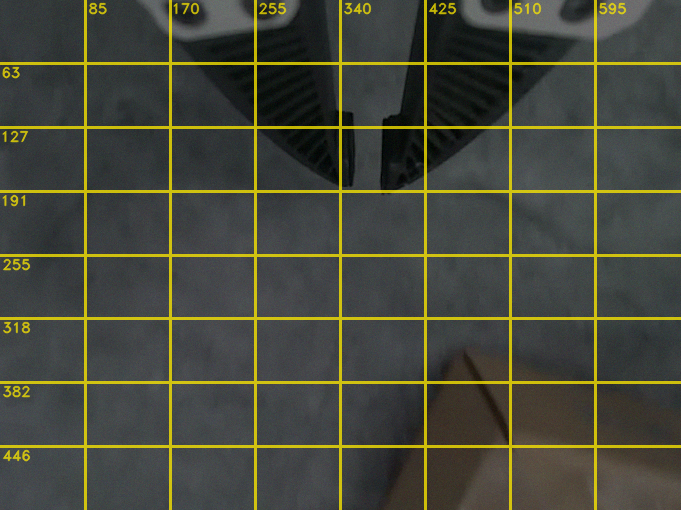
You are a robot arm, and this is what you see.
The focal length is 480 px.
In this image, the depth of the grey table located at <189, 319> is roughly 0.181 m.
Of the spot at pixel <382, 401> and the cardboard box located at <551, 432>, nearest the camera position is the cardboard box located at <551, 432>.
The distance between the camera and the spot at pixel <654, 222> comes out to 0.166 m.
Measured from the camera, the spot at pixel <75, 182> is 0.164 m away.
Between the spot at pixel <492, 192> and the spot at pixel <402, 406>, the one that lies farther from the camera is the spot at pixel <402, 406>.
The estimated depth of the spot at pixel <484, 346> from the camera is 0.183 m.
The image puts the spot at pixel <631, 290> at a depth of 0.175 m.
